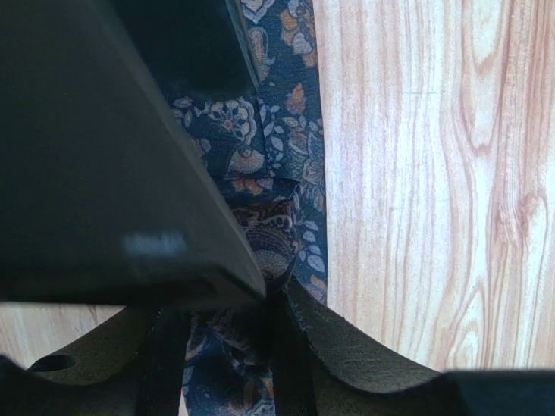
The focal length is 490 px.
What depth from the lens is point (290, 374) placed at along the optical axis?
88 mm

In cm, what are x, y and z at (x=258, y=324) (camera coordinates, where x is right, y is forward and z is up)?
(-0.5, 12.6, -3.0)

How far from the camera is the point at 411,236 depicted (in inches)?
6.34

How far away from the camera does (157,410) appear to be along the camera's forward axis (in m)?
0.078

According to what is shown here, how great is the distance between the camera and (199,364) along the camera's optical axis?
130 mm

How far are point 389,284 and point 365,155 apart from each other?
1.78 inches

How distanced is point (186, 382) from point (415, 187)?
0.089 meters

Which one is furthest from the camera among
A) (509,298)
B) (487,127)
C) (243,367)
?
(509,298)

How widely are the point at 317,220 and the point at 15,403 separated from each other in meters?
0.123

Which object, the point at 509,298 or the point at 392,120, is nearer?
the point at 392,120

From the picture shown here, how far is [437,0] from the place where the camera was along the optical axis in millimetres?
137

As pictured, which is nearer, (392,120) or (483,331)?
(392,120)

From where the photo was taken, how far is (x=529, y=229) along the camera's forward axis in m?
0.166

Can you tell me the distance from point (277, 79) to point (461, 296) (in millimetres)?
97

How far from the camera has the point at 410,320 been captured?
0.172 m

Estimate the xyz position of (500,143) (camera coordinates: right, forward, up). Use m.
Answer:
(0.066, 0.154, 0.019)

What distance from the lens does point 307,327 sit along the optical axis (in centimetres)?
9.4
